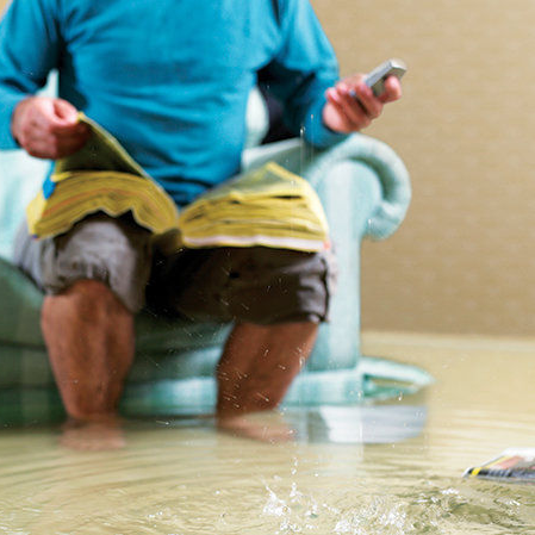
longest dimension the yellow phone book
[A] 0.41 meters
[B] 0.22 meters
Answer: A
